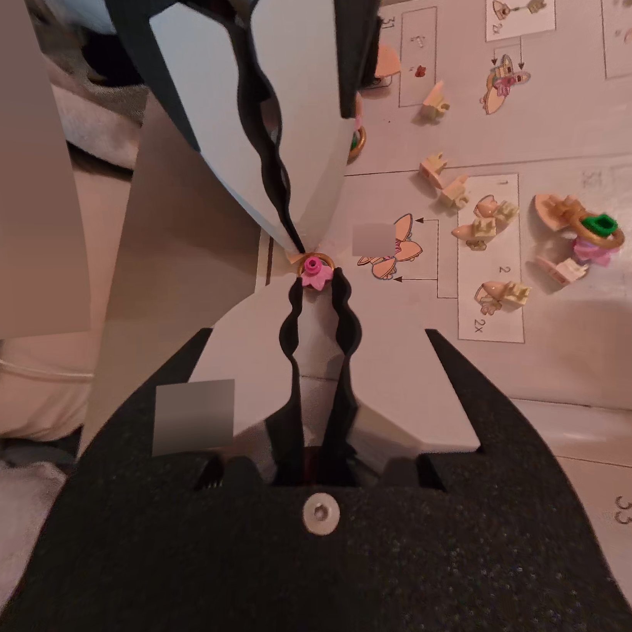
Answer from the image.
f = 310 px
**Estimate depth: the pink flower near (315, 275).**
approximately 14.1 centimetres

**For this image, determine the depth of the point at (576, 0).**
approximately 13.0 centimetres

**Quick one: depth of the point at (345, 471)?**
approximately 13.9 centimetres

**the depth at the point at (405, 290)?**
approximately 13.9 centimetres

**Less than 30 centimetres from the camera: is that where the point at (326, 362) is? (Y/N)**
Y

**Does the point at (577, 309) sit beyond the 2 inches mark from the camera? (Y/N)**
Y

